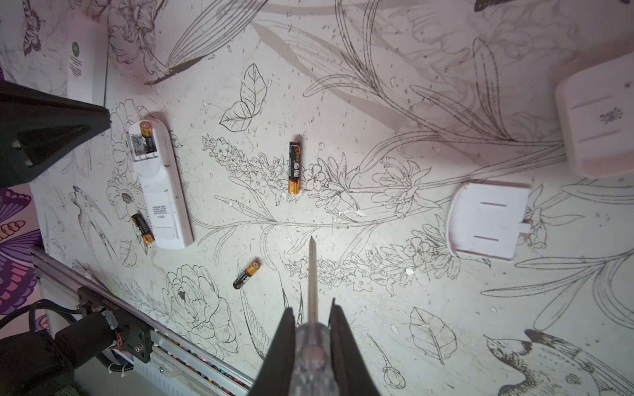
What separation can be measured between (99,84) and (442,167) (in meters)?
0.40

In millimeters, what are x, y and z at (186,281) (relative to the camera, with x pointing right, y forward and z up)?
(-171, 305, -113)

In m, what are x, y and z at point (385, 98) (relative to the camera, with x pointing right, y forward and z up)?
(0.054, 0.164, 0.065)

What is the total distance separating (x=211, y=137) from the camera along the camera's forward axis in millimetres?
237

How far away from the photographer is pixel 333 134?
0.18m

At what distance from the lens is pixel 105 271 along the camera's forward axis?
1.296 feet

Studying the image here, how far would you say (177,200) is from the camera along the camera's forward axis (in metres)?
0.26

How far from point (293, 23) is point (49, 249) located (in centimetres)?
66.8

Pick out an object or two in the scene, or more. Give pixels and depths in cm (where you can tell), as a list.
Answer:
- mat [198,178]: 25.7 cm
- white remote control [161,191]: 26.3 cm
- clear-handled screwdriver [311,274]
- detached white cover [487,221]: 15.4 cm

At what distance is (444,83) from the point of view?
149 millimetres

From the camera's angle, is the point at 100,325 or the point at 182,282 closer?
the point at 182,282

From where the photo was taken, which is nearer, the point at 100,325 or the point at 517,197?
the point at 517,197

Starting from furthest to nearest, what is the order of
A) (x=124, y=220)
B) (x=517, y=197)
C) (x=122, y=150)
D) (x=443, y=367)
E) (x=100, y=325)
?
1. (x=100, y=325)
2. (x=124, y=220)
3. (x=122, y=150)
4. (x=443, y=367)
5. (x=517, y=197)

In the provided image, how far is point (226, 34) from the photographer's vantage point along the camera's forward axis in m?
0.21

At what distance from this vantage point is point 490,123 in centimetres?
14.3

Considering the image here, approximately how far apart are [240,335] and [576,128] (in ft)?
1.14

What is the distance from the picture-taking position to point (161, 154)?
253 millimetres

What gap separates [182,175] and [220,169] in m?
0.06
